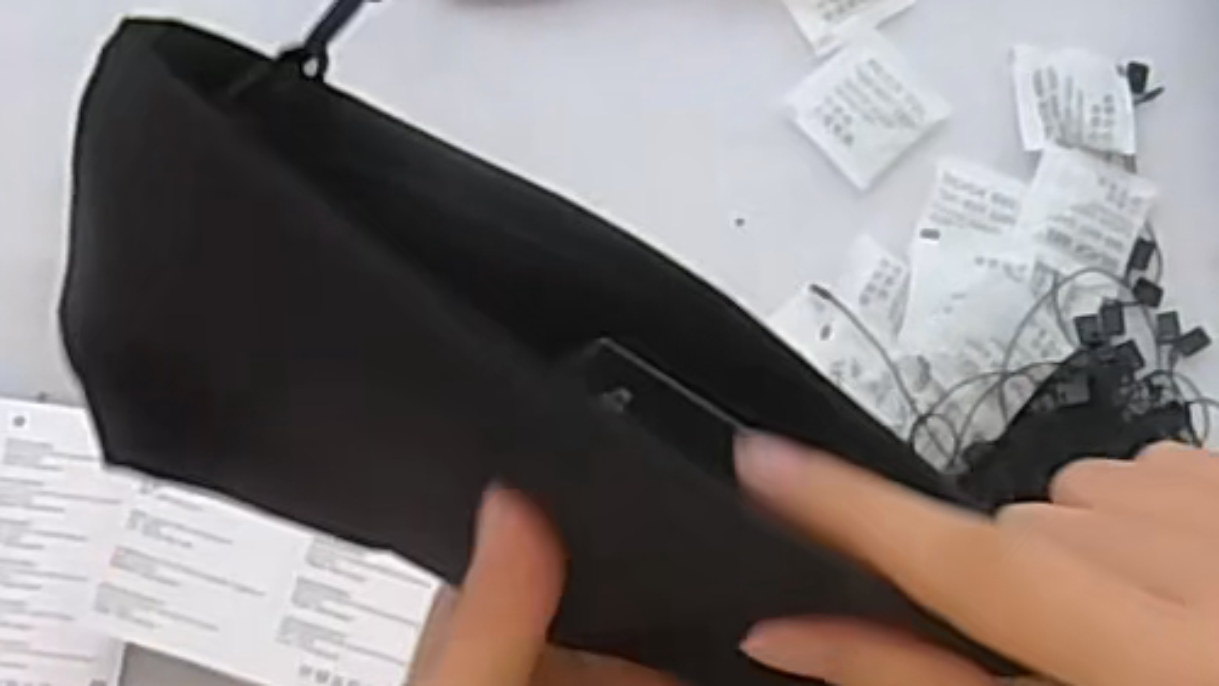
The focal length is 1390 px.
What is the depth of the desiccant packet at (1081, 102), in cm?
45.5
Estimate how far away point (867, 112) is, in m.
0.45
